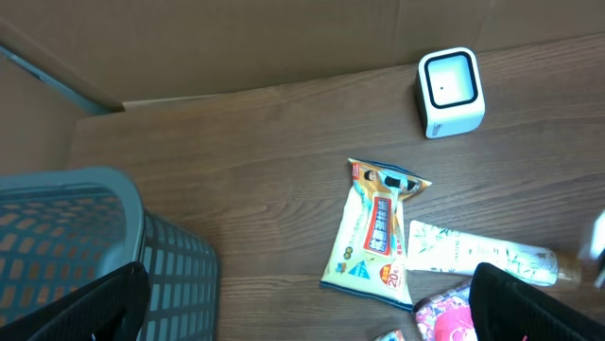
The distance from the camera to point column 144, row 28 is 536 millimeters.
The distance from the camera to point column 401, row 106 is 577 millimeters.
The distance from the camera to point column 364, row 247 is 474 millimeters.
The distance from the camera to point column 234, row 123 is 641 millimeters.
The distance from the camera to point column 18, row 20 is 531 millimeters.
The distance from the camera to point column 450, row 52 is 488 millimeters.
